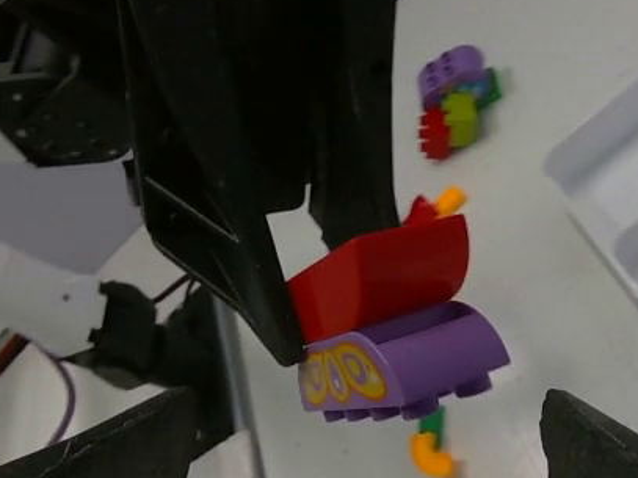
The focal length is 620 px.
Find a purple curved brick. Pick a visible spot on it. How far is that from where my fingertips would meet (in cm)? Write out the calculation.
Where the fingertips would meet: pixel (366, 401), depth ≈ 14.9 cm
Purple curved brick: pixel (461, 65), depth ≈ 51.0 cm
Ahead = object depth - fingertip depth = 51.0 - 14.9 = 36.1 cm
Right of the fingertips ≈ 6.6 cm
Down from the fingertips ≈ -23.4 cm
Straight-line distance = √(ahead² + right² + down²) = √(36.1² + 6.6² + (-23.4)²) = 43.5 cm
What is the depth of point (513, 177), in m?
0.498
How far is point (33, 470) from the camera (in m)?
0.091
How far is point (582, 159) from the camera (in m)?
0.442
